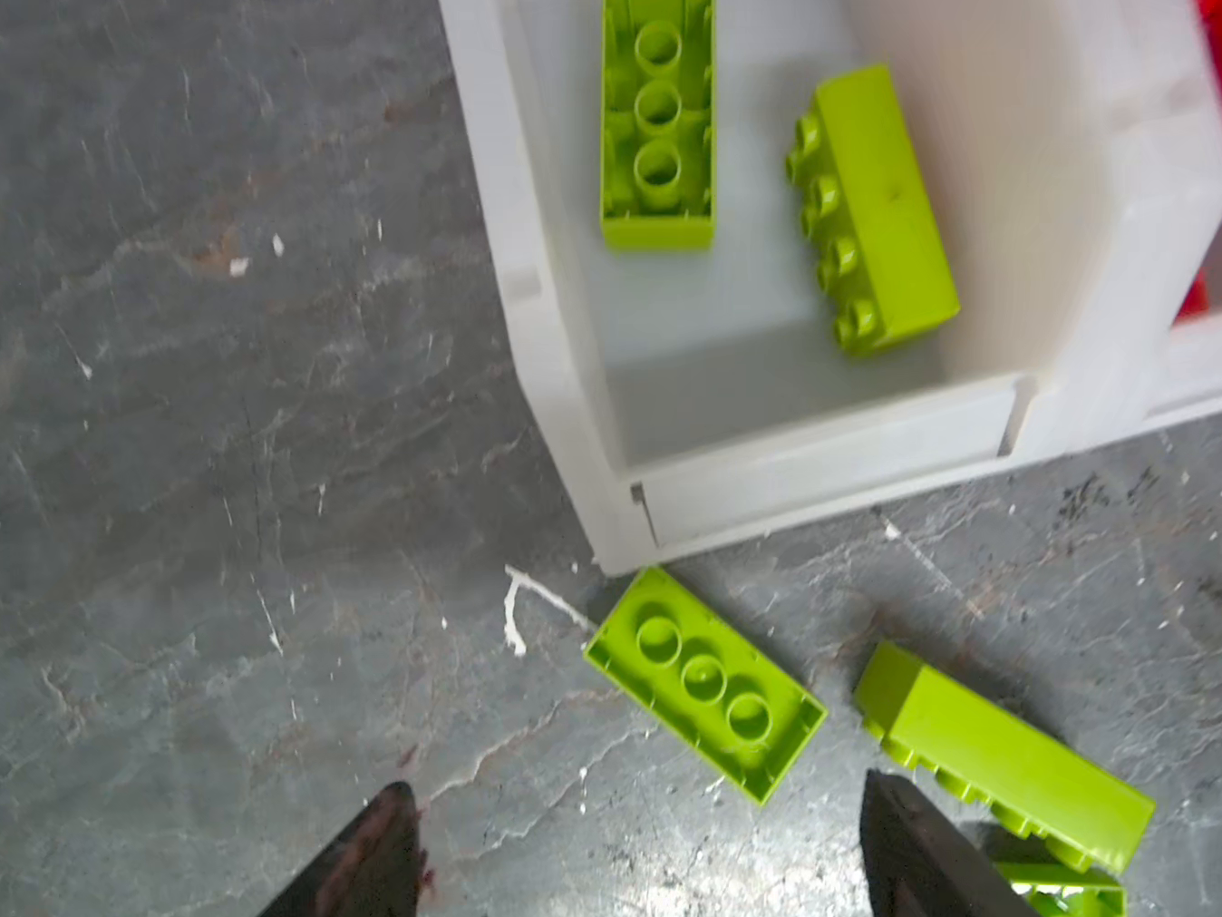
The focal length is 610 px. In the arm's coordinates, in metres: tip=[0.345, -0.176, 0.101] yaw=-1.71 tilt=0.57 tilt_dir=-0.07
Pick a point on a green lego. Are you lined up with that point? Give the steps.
Green lego: at (681, 662)
Spot straight below the gripper: (653, 700)
Gap right in the image ≈ 0.008 m
Gap up in the image ≈ 0.010 m
Image right, in the arm's axes = (cos(yaw), sin(yaw)) = (cos(-1.71), sin(-1.71)) = (-0.139, -0.990)
Image up, in the arm's axes = (-sin(yaw), cos(yaw)) = (0.990, -0.139)
Move = gap right × image right + gap up × image up = 0.008 × (-0.139, -0.990) + 0.010 × (0.990, -0.139) = (0.009, -0.009) m
Goal = tip + move = (0.345, -0.176) + (0.009, -0.009) = (0.354, -0.185) m
Length of the move = √(0.009² + (-0.009)²) = 0.013 m
Lined up (within 0.02 m)? 0.013 < 0.02, so yes
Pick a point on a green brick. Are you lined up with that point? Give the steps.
Green brick: at (995, 761)
Spot straight below the gripper: (653, 700)
Gap right in the image ≈ 0.085 m
Gap up in the image ≈ -0.009 m
Image right, in the arm's axes = (cos(yaw), sin(yaw)) = (cos(-1.71), sin(-1.71)) = (-0.139, -0.990)
Image up, in the arm's axes = (-sin(yaw), cos(yaw)) = (0.990, -0.139)
Move = gap right × image right + gap up × image up = 0.085 × (-0.139, -0.990) + (-0.009) × (0.990, -0.139) = (-0.021, -0.083) m
Goal = tip + move = (0.345, -0.176) + (-0.021, -0.083) = (0.324, -0.259) m
Length of the move = √((-0.021)² + (-0.083)²) = 0.086 m
Lined up (within 0.02 m)? 0.086 ≥ 0.02, so no
